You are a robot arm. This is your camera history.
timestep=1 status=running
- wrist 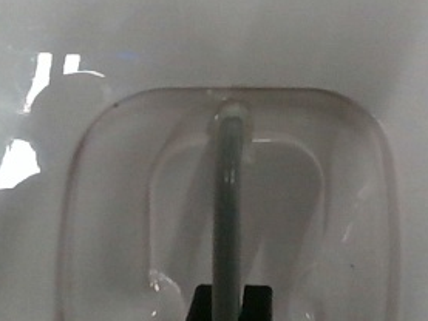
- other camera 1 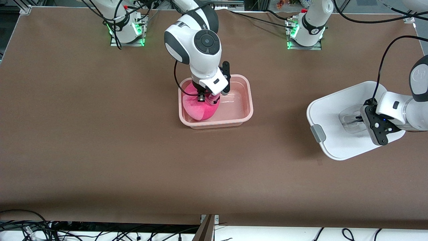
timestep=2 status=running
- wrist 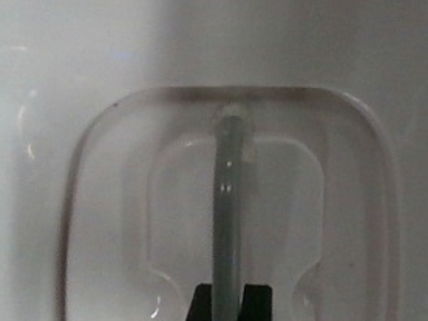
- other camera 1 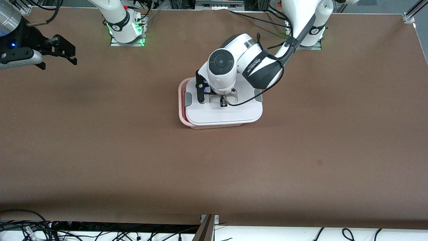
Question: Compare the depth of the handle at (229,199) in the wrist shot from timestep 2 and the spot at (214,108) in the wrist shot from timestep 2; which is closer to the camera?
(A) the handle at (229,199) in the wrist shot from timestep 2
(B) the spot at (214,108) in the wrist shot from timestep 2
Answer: A

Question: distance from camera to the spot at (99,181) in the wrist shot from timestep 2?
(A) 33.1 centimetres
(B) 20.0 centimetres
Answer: B

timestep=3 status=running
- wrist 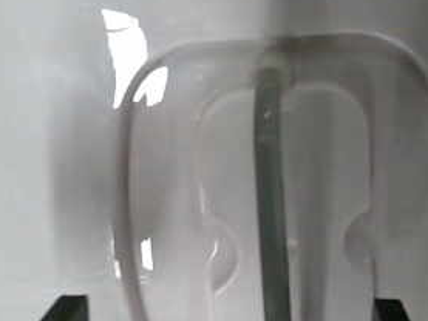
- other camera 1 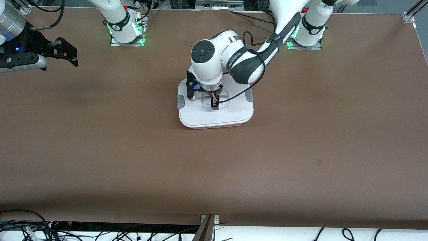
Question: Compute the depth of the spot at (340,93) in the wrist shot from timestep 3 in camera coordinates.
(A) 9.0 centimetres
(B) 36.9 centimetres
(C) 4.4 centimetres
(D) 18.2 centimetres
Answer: D

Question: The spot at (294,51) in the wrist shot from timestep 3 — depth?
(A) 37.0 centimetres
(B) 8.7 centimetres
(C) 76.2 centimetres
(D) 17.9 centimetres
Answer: D

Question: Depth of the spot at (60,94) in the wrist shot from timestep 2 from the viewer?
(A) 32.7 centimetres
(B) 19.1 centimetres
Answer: B

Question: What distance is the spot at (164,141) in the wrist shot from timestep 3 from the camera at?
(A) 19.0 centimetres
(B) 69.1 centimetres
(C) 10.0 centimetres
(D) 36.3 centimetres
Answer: A

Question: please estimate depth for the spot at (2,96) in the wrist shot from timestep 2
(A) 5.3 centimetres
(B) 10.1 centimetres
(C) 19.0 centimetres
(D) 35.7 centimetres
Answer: C

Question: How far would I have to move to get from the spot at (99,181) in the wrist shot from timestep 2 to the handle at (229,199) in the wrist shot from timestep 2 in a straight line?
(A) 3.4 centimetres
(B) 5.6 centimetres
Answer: B

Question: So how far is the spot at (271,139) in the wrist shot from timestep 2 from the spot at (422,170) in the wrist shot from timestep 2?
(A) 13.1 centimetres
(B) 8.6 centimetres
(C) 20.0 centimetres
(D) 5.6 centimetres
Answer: D

